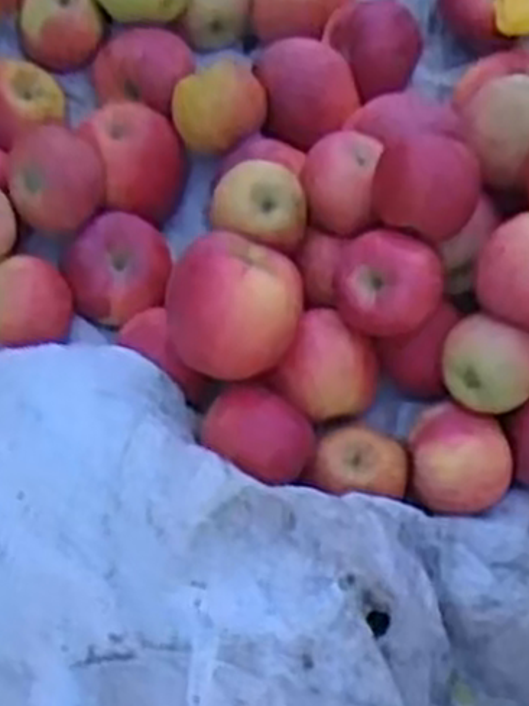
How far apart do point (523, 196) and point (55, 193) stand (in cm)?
29.0

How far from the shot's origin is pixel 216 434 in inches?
26.74

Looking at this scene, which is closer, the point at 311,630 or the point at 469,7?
the point at 311,630

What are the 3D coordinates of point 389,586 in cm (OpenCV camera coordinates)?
(6.6, 12.3, 59.4)

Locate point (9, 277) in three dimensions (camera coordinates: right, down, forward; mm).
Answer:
(-159, -47, 702)

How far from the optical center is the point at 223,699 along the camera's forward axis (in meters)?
0.535

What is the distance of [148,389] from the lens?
2.233ft

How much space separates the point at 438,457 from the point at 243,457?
11.5 cm

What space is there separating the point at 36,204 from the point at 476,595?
0.363 meters

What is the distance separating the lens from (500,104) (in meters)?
0.726

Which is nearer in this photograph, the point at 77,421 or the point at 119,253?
the point at 77,421

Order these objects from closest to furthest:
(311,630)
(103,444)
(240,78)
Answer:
(311,630)
(103,444)
(240,78)

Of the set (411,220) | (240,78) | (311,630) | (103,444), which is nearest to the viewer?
(311,630)

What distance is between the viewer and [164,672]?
0.548 metres

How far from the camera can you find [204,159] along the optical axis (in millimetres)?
796

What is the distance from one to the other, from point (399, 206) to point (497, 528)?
203 millimetres

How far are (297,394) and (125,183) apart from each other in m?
0.188

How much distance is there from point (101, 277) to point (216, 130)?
0.407 feet

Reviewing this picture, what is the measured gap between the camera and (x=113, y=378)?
2.190 feet

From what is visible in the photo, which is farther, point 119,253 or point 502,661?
point 119,253

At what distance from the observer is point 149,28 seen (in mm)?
798

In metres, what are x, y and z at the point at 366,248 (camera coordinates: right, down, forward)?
(0.060, -0.061, 0.689)

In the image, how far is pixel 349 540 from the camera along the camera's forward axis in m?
0.599
